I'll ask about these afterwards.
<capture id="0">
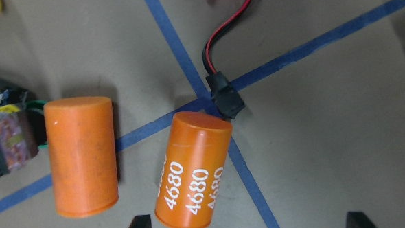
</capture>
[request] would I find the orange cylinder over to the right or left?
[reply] left
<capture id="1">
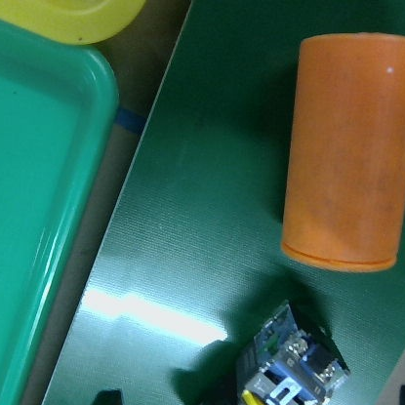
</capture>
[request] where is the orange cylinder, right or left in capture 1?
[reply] right
